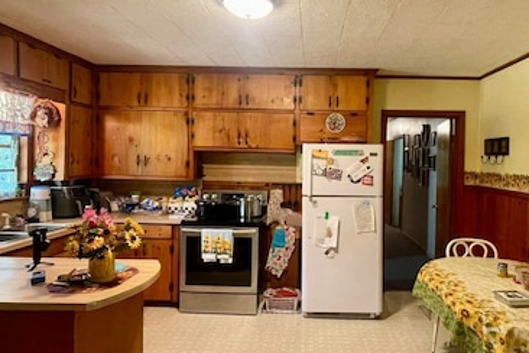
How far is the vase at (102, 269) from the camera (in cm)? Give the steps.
Endpoints: (105, 250), (105, 284)
Real span ≈ 15.8 cm
Span in pixels = 284 − 250 = 34 px
Focal length ≈ 390 px
Distance from the camera = focal length × real span ÷ span in pixels = 390 × 15.8 ÷ 34 = 181.2 cm
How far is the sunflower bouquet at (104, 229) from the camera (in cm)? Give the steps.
Endpoints: (69, 237), (142, 237)
Real span ≈ 35.1 cm
Span in pixels = 142 − 69 = 73 px
Distance from the camera = focal length × real span ÷ span in pixels = 390 × 35.1 ÷ 73 = 187.5 cm
